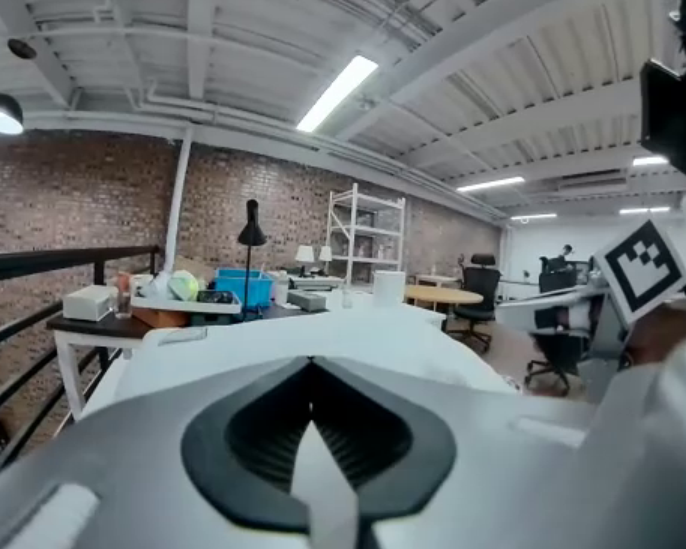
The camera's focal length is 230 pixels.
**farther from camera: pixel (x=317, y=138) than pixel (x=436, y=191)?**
Nope

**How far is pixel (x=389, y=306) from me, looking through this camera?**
Approximately 120 cm

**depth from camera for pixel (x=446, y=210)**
Approximately 491 cm

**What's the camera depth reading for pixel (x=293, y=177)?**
Approximately 304 cm

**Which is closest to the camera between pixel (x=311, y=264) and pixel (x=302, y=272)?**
Pixel (x=302, y=272)

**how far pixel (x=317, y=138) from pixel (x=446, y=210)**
Approximately 348 cm

